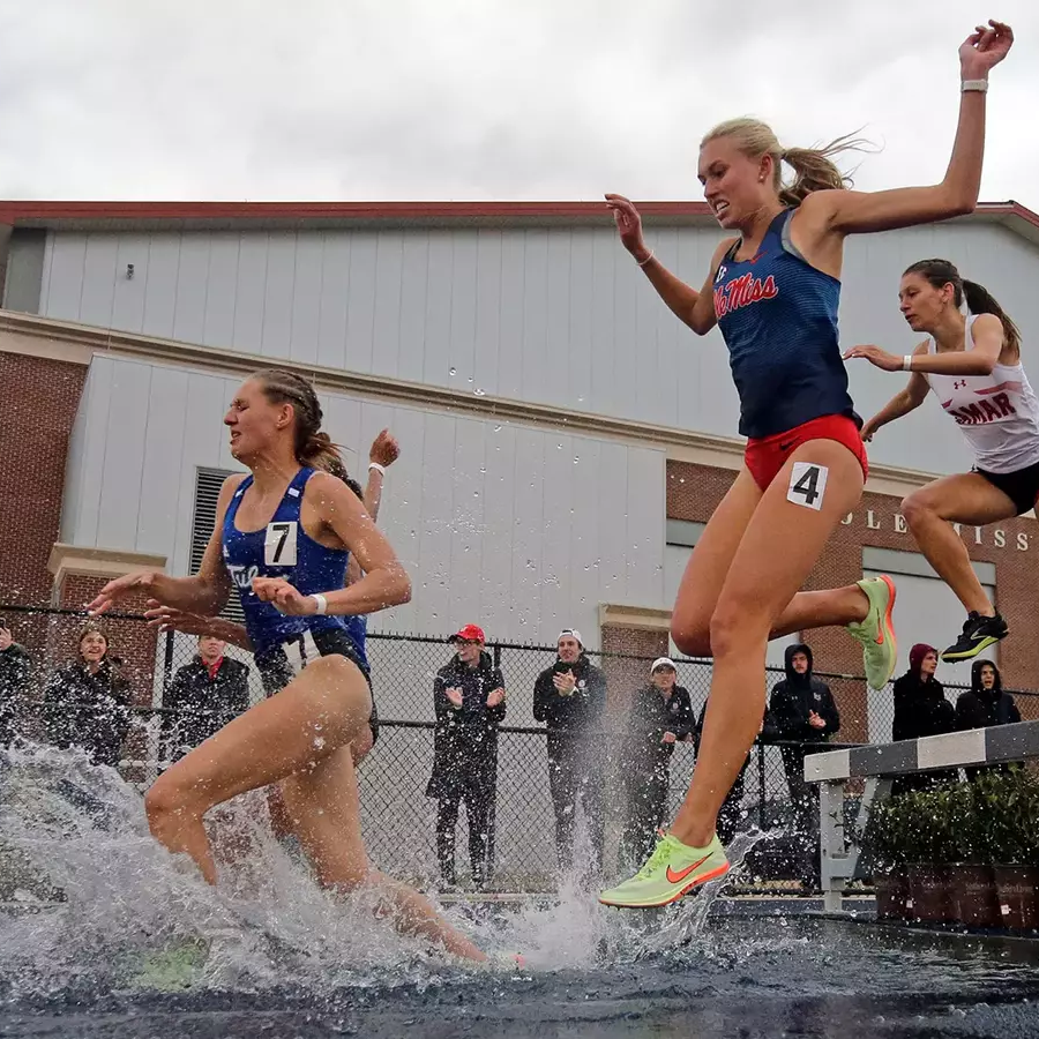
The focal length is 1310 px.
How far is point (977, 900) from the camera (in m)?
6.39
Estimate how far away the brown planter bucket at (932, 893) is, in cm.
672.7
